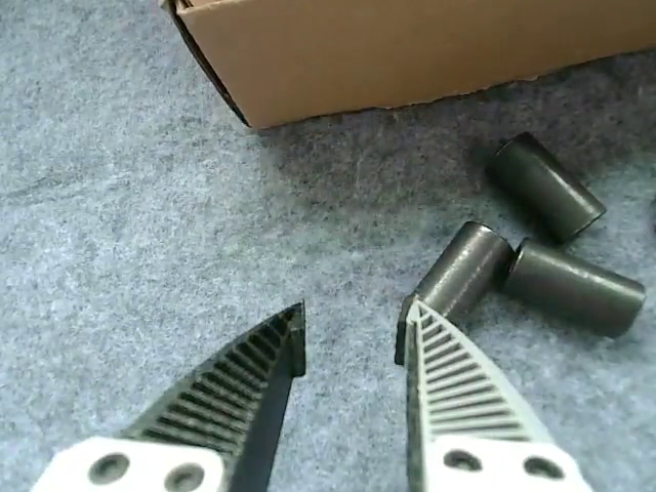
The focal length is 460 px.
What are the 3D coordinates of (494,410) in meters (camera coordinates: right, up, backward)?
(0.032, -0.031, -0.086)

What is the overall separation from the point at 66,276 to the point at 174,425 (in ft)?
0.332

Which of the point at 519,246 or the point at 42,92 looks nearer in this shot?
the point at 519,246

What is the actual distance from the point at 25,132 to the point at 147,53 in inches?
2.19

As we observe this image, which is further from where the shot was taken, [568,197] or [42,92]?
[42,92]

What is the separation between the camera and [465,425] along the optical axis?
0.273 ft

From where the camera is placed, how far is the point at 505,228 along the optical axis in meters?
0.142

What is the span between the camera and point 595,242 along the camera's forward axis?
13.7 cm

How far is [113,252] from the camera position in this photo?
0.524 feet

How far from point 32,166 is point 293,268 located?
10.8 cm

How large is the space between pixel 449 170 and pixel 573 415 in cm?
7.8

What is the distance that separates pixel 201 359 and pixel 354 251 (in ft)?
0.192

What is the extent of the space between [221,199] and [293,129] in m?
0.034

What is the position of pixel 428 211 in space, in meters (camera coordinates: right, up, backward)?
(0.034, 0.009, -0.147)

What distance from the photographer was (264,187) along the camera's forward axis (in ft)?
0.515

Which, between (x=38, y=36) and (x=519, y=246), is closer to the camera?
(x=519, y=246)

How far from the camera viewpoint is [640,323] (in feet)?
0.429

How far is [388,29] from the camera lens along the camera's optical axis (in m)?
0.116

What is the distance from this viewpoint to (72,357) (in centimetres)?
15.3

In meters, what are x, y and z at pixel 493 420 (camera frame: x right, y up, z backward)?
(0.031, -0.032, -0.084)

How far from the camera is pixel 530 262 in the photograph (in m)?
0.126
